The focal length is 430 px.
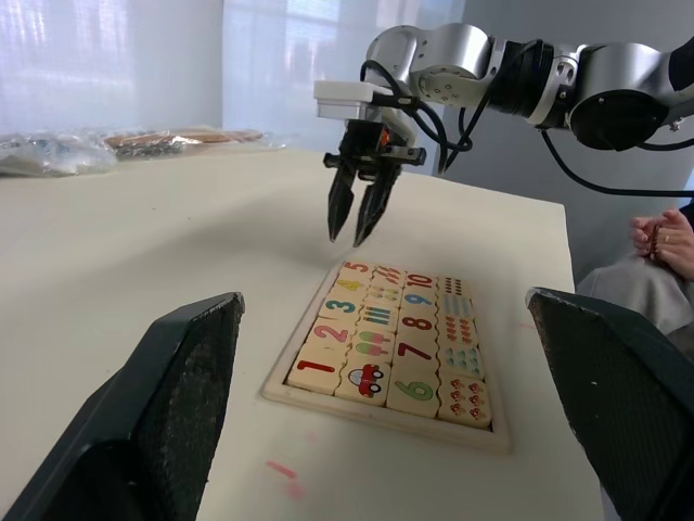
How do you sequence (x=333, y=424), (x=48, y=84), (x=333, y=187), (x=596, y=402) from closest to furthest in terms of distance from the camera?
(x=596, y=402), (x=333, y=424), (x=333, y=187), (x=48, y=84)

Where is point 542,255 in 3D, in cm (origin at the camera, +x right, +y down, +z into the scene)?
(22.6, -0.5, 50.5)

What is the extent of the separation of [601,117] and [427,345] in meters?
0.243

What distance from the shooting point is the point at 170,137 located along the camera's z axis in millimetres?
752

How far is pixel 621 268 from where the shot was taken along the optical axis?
98.3cm

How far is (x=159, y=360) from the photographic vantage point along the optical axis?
0.065m

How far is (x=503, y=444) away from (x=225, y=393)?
0.188 m

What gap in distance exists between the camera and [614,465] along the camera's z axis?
0.239ft

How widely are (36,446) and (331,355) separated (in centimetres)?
15.5

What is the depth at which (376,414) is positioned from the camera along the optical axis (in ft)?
0.769

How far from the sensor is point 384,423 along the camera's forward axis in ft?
0.753

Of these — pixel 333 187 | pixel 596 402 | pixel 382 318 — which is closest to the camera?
pixel 596 402

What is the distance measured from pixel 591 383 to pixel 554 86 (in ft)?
1.143

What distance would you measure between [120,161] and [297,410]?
0.594 metres

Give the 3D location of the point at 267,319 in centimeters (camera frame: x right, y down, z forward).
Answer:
(-6.0, 4.3, 30.8)

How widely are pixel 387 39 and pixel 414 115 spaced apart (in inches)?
3.50

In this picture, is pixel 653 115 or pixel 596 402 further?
pixel 653 115

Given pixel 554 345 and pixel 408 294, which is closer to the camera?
pixel 554 345

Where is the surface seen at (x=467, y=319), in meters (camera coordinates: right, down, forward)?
(0.092, 0.047, 0.337)

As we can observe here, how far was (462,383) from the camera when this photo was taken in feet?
0.866

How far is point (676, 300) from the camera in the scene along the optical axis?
90.2 cm

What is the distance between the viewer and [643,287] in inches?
36.72

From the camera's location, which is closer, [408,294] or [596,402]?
[596,402]
